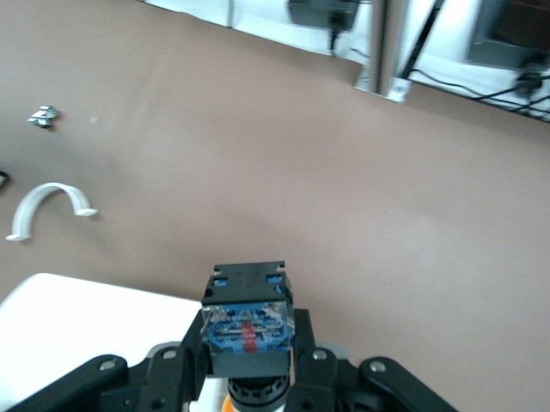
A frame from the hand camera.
how far is the spot at pixel (310, 377) from the spot at pixel (15, 193) in real life
[millimetres]

Roughly 860 mm

how far is the spot at pixel (221, 211) from the spot at pixel (510, 231) in real life
[millimetres]

Roughly 457 mm

how far is the spot at pixel (114, 280) from the spot at pixel (111, 317) in real life
[millimetres]

Roughly 256 mm

From this vantage point, how far off is the spot at pixel (238, 28) in millimetres?

Roughly 650 mm

How far away does the spot at pixel (510, 231) sit from the point where this was shot in millimetres?

Roughly 482 mm

